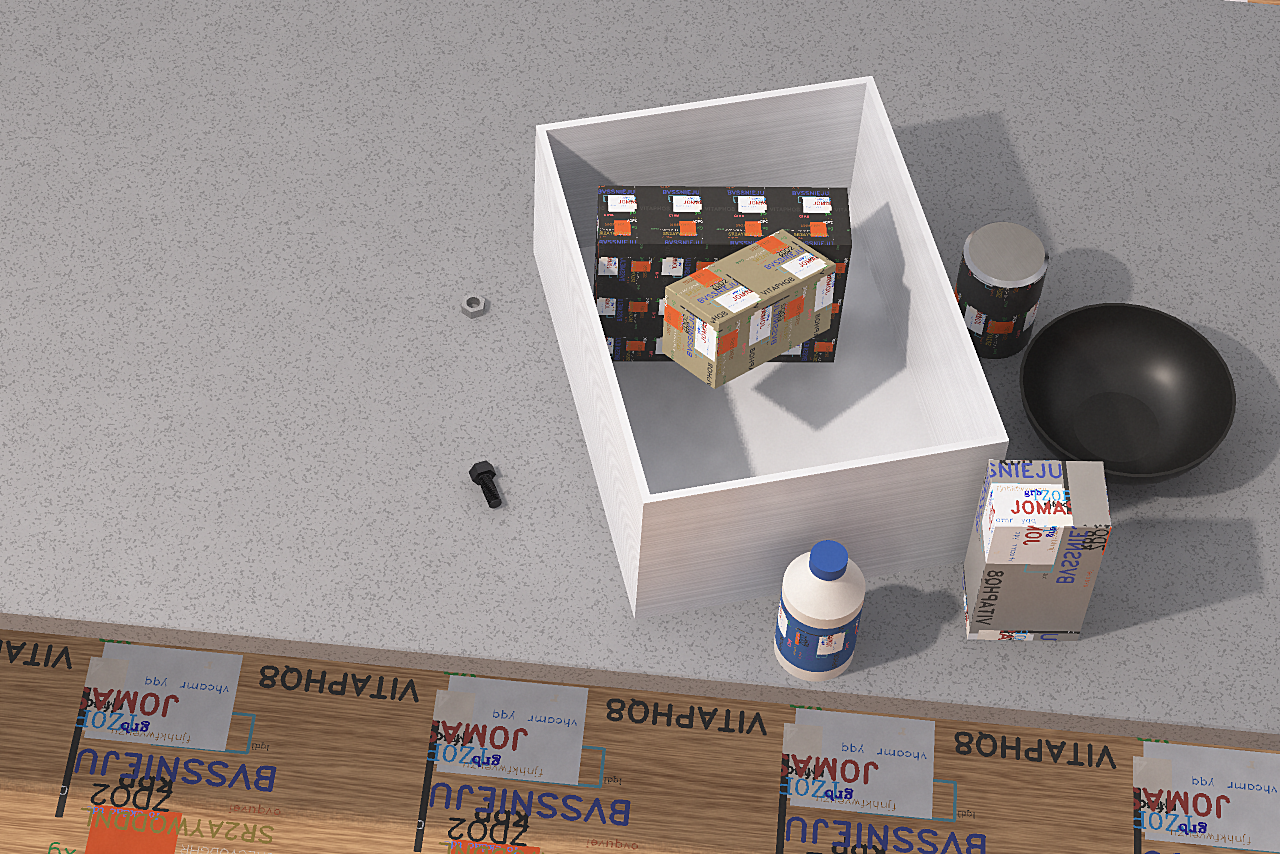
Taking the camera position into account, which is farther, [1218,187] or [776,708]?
[776,708]

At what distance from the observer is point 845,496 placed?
2.400m

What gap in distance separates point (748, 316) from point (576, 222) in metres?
0.299

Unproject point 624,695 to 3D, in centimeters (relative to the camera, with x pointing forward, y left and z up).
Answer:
(322.0, 1.7, -28.8)

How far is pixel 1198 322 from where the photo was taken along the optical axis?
268.7 cm

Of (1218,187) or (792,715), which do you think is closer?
(1218,187)

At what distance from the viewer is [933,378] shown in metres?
2.555

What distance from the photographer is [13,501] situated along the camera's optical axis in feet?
8.269

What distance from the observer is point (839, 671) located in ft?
8.037

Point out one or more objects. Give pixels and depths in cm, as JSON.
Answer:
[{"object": "can", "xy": [1001, 287], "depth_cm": 256.6}]

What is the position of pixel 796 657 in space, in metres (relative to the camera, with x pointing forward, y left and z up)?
(2.429, -0.127, -0.187)

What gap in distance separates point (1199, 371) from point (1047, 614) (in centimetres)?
30.1

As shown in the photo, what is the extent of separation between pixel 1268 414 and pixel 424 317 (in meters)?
0.747

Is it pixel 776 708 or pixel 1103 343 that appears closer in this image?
pixel 1103 343

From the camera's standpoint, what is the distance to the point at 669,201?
252.6 centimetres

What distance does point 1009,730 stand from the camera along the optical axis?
3214mm

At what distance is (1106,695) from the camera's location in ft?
8.051

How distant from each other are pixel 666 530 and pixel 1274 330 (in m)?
0.649
